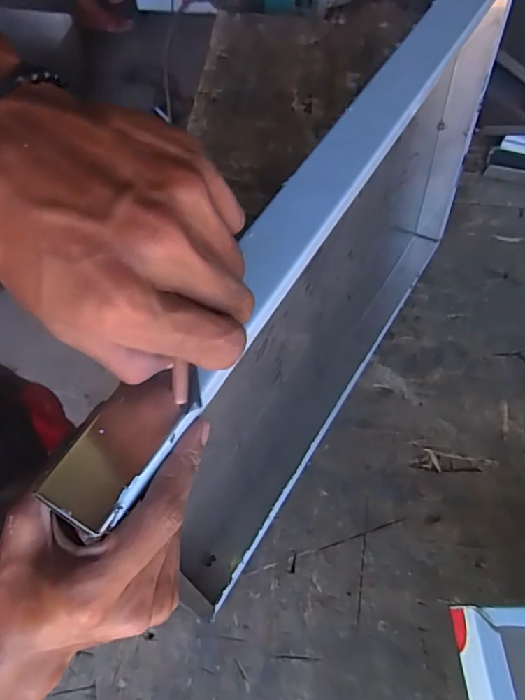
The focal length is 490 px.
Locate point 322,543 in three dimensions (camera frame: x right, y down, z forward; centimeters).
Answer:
(6.0, 20.2, 51.8)

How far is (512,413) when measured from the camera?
1.994 feet

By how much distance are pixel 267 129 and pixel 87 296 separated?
0.760 metres

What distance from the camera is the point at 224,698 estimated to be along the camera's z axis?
44.4 cm

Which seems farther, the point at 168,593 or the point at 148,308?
the point at 168,593

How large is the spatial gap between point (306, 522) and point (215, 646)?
15.0cm

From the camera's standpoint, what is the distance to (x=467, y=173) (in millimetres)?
804

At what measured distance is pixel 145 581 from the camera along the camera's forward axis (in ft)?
0.677

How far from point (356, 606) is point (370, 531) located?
0.075 metres

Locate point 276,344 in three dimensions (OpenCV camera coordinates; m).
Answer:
(0.009, -0.004, 0.412)

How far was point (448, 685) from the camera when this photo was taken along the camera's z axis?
47.4cm

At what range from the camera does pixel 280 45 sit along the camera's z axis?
0.963 meters

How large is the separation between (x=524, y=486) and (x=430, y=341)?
0.640 ft

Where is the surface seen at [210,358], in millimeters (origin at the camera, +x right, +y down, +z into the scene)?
(-20, 3, 184)

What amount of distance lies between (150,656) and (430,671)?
26.5cm

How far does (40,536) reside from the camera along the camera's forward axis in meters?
0.210

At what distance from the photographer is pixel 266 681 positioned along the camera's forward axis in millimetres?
454

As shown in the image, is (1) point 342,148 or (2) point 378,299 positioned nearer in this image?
(1) point 342,148

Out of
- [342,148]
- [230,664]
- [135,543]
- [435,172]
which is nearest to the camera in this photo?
[135,543]

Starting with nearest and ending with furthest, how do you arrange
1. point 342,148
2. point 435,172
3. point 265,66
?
1. point 342,148
2. point 435,172
3. point 265,66

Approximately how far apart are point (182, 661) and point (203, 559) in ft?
0.303

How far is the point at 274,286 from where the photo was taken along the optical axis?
0.262 metres

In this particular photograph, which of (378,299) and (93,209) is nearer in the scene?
(93,209)
